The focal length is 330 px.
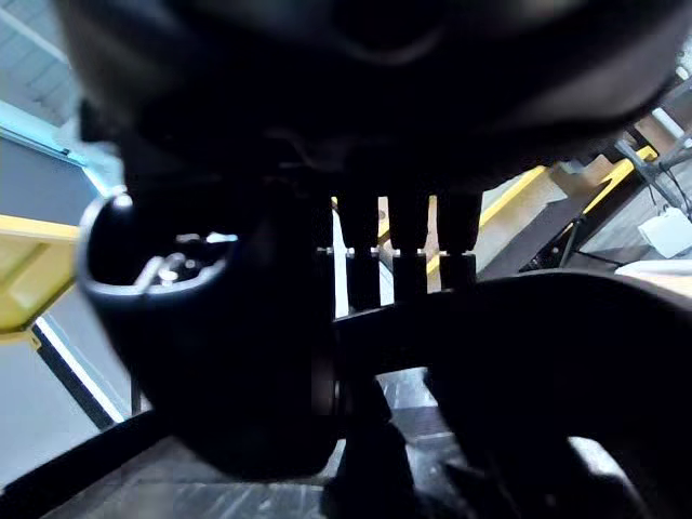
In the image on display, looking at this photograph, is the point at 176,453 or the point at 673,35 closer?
the point at 673,35

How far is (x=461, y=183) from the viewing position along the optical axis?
0.221ft

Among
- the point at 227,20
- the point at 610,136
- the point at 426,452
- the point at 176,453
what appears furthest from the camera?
the point at 176,453

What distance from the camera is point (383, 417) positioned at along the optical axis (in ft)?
0.308

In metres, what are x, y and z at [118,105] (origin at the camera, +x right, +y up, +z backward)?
(-0.035, 0.024, -0.049)

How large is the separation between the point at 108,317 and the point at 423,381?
0.082 metres

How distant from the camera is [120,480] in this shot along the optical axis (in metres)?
0.107

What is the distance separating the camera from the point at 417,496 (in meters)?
0.072

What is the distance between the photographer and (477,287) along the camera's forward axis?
9.2 centimetres

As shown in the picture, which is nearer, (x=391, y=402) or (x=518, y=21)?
(x=518, y=21)

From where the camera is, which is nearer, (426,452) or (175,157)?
(175,157)

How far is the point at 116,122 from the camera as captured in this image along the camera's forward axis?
1.99 inches

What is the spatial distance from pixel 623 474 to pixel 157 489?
12.2 cm

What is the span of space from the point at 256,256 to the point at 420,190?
0.038 metres

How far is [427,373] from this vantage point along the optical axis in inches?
3.97

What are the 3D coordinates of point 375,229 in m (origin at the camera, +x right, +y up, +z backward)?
(0.007, 0.010, -0.095)

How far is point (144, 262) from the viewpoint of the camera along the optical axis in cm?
5.8

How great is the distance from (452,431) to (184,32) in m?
0.098

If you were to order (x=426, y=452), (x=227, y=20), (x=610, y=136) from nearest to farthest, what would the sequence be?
(x=227, y=20) → (x=610, y=136) → (x=426, y=452)

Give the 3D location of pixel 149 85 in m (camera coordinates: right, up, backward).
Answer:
(-0.028, 0.025, -0.046)

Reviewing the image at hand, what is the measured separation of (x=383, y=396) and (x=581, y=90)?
8.7 centimetres

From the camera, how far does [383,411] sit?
96 mm

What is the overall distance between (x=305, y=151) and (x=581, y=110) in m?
0.046
